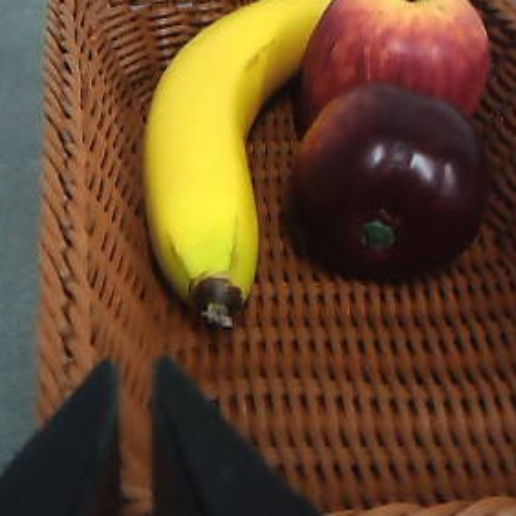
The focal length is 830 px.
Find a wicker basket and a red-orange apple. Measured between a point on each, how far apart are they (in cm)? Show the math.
Wicker basket: pixel (452, 478), depth ≈ 22.8 cm
Red-orange apple: pixel (397, 39), depth ≈ 30.3 cm
Difference across the image ≈ 13.4 cm
Depth difference = 30.3 - 22.8 = 7.5 cm
Total distance = √(difference across the image² + depth difference²) = √(13.4² + 7.5²) = 15.4 cm
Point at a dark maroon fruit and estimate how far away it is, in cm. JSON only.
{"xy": [388, 185], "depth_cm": 26.1}
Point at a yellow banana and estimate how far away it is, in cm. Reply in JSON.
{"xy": [205, 136], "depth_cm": 29.1}
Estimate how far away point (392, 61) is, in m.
0.302
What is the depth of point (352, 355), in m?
0.262
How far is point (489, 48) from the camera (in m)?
0.344
